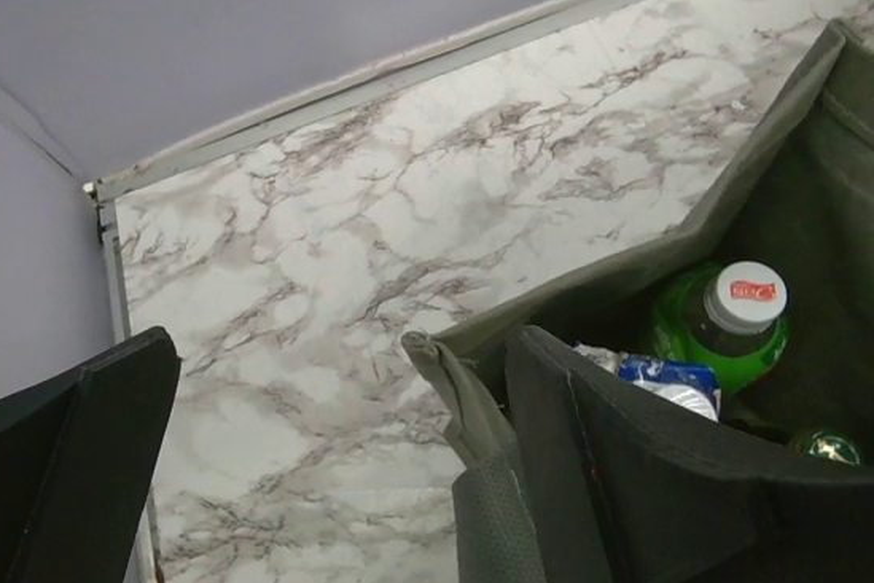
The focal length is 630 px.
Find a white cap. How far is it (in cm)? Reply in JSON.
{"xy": [749, 297], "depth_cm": 27.8}
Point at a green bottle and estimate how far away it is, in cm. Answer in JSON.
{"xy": [720, 317], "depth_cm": 28.7}
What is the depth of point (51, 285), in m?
0.570
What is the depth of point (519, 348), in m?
0.138
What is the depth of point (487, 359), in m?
0.243
